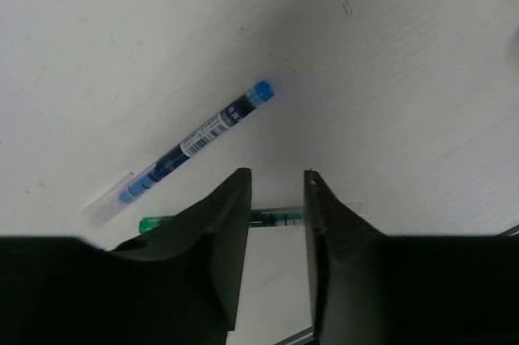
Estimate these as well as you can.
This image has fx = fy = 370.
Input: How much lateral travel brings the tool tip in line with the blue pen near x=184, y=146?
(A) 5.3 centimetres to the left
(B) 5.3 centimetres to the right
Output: A
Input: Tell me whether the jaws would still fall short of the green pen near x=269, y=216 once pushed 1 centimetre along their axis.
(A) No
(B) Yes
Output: B
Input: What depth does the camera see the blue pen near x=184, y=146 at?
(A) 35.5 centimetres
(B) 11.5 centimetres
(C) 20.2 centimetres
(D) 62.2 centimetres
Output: C
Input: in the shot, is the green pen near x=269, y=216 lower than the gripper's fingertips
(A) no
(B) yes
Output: B
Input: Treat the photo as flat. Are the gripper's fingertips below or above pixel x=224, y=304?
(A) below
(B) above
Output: B
